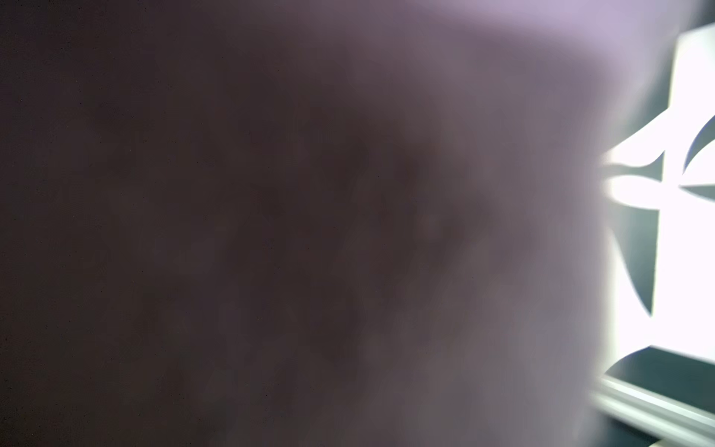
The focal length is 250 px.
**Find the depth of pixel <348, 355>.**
Somewhere near 0.066 m.

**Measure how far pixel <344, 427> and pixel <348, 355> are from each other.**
My estimate is 0.015 m.

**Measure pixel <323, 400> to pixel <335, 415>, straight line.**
Close to 0.005 m.

